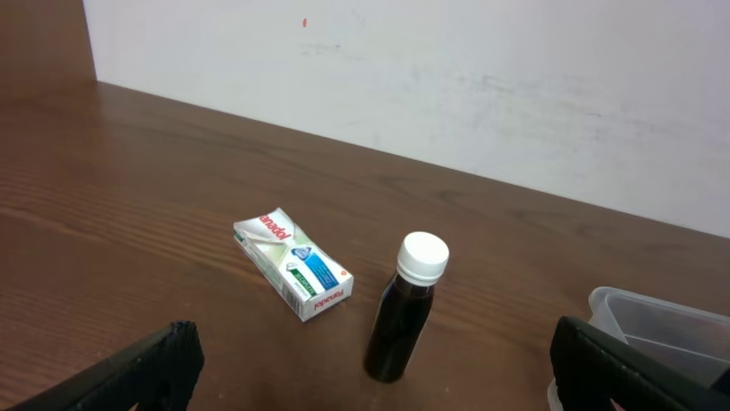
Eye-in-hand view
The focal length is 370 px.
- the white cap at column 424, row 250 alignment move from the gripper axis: right 3.5 centimetres, down 4.9 centimetres
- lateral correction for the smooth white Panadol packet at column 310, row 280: left
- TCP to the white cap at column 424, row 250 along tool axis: 11.7 centimetres
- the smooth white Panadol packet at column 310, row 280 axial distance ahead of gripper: 16.8 centimetres
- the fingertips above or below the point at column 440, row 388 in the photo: above
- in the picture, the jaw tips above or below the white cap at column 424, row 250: below
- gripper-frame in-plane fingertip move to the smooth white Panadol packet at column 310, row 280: left 4.5 centimetres, down 11.0 centimetres
